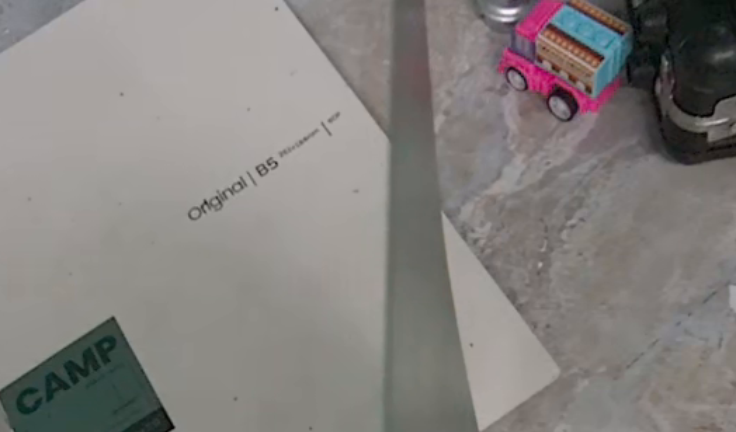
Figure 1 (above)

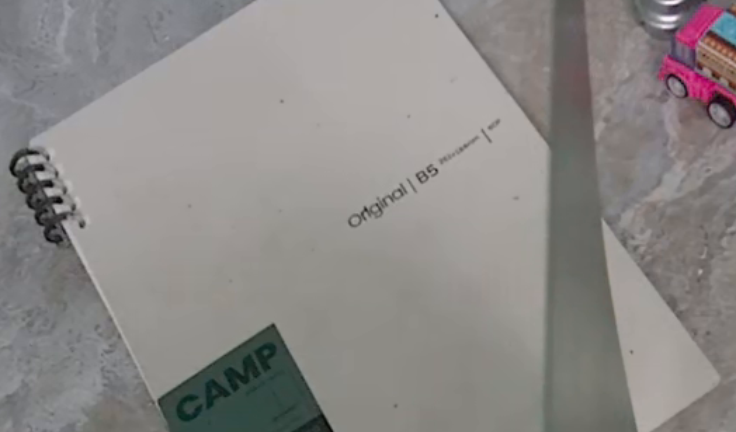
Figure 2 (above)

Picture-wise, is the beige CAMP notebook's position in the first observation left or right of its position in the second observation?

left

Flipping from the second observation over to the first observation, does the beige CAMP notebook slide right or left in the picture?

left

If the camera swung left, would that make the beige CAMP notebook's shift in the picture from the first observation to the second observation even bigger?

yes

